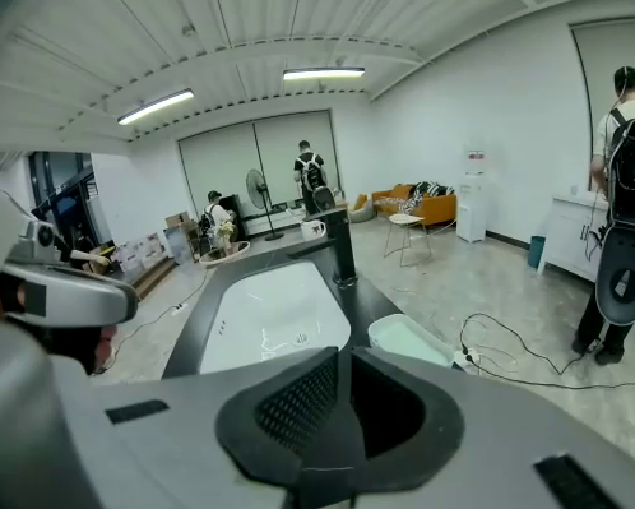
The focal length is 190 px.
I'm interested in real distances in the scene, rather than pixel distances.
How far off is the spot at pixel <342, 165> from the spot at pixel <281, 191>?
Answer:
5.1 feet
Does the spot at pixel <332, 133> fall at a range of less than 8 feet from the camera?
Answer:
No
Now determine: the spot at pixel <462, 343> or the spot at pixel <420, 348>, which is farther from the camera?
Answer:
The spot at pixel <462, 343>
